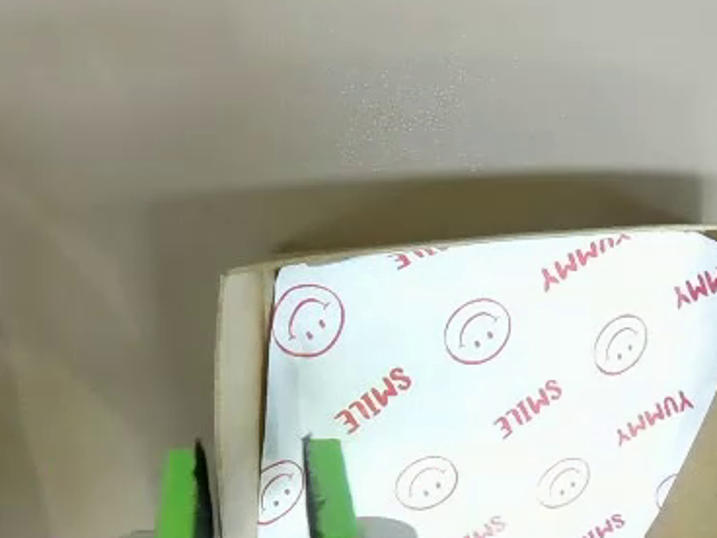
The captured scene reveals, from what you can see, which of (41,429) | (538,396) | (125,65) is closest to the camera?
(125,65)

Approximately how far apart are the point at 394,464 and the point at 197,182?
0.291 feet

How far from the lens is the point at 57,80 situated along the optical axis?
0.13m

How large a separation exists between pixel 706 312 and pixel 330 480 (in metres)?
0.12

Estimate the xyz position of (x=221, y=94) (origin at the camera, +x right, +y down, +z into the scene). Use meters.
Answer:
(-0.028, -0.036, 0.141)

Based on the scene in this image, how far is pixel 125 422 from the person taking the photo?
6.33 inches

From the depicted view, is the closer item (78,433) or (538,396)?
(78,433)

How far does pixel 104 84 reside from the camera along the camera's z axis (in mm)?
135

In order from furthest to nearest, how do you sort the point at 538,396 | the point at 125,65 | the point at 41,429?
1. the point at 538,396
2. the point at 41,429
3. the point at 125,65

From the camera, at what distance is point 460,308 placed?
0.554 ft

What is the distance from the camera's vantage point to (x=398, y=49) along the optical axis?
146mm

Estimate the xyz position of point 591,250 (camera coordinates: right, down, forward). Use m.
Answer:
(0.059, -0.005, 0.171)

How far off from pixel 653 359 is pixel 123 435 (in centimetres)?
14.4

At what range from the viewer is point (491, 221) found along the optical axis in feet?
0.54

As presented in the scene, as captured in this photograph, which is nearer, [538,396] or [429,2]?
[429,2]

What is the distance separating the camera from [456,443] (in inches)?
7.17

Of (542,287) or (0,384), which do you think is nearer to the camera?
(0,384)

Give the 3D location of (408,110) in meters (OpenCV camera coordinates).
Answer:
(0.011, -0.034, 0.151)

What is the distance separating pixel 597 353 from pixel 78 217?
0.14m

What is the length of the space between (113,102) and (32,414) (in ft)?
0.25

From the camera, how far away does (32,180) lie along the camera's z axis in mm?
138

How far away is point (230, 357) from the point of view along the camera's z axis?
0.476ft

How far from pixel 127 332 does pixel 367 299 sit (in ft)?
0.18
